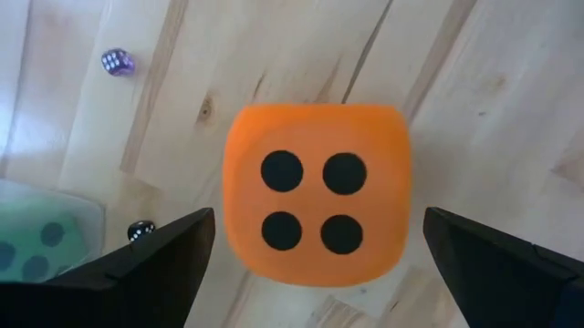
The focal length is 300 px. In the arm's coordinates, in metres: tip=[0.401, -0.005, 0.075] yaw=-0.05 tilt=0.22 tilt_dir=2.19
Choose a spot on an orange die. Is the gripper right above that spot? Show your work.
Orange die: pixel (317, 165)
Where the gripper would land: (323, 209)
Gap right in the picture ≈ -0.002 m
Gap up in the picture ≈ 0.018 m
Picture right, in the arm's axes = (cos(yaw), sin(yaw)) = (cos(-0.05), sin(-0.05)) = (0.999, -0.050)
Picture up, in the arm's axes = (-sin(yaw), cos(yaw)) = (0.050, 0.999)
Move = gap right · picture right + gap up · picture up = -0.002 · (0.999, -0.050) + 0.018 · (0.050, 0.999) = (-0.001, 0.018) m
Target = tip + move = (0.401, -0.005) + (-0.001, 0.018) = (0.400, 0.013) m
Length of the move = √((-0.001)² + 0.018²) = 0.018 m
Lined up (within 0.02 m)? 0.018 < 0.02, so yes
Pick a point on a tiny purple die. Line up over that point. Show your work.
Tiny purple die: pixel (116, 60)
Where the gripper would land: (323, 209)
Gap right in the picture ≈ -0.137 m
Gap up in the picture ≈ 0.073 m
Picture right, in the arm's axes = (cos(yaw), sin(yaw)) = (cos(-0.05), sin(-0.05)) = (0.999, -0.050)
Picture up, in the arm's axes = (-sin(yaw), cos(yaw)) = (0.050, 0.999)
Move = gap right · picture right + gap up · picture up = -0.137 · (0.999, -0.050) + 0.073 · (0.050, 0.999) = (-0.133, 0.080) m
Target = tip + move = (0.401, -0.005) + (-0.133, 0.080) = (0.268, 0.075) m
Length of the move = √((-0.133)² + 0.080²) = 0.155 m
Lined up to begin with (within 0.02 m)? 0.155 ≥ 0.02, so no
